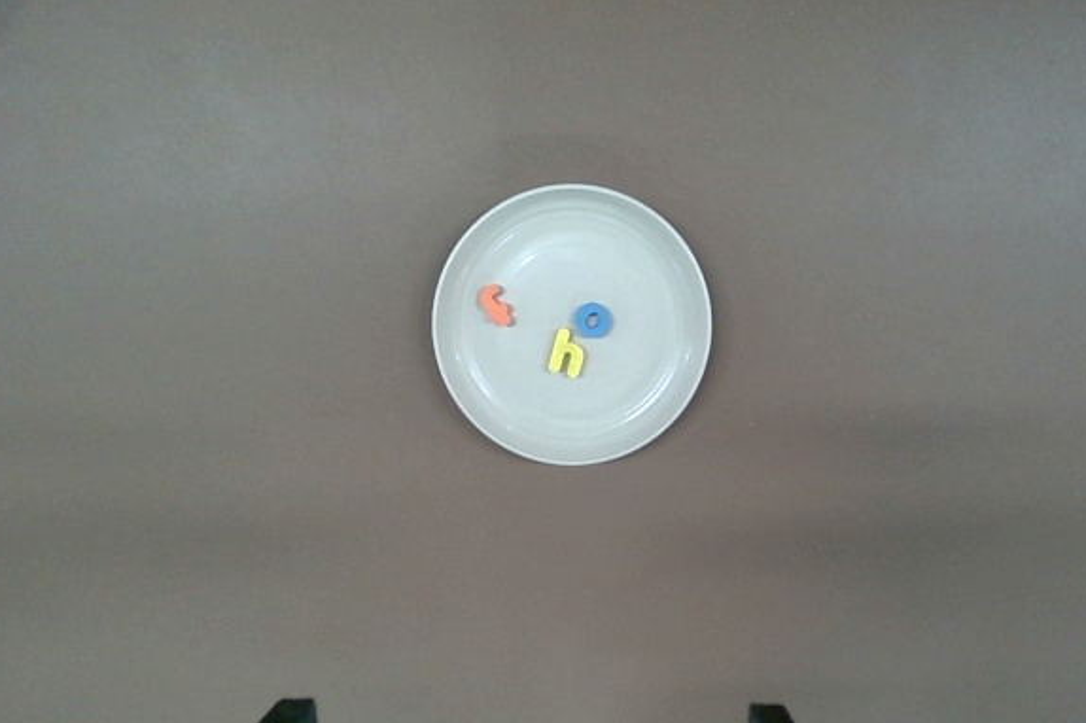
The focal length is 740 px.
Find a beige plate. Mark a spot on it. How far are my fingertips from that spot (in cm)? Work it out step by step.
Where the fingertips would meet: at (539, 720), depth ≈ 16.4 cm
Beige plate: at (621, 415), depth ≈ 55.6 cm
Forward = object depth − fingertip depth = 55.6 − 16.4 = 39.2 cm
Right of the fingertips ≈ 3.7 cm
Down from the fingertips ≈ -8.8 cm
Distance = √(forward² + right² + down²) = √(39.2² + 3.7² + (-8.8)²) = 40.3 cm
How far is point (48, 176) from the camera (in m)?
0.519
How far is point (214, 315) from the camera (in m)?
0.545
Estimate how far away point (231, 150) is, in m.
0.513
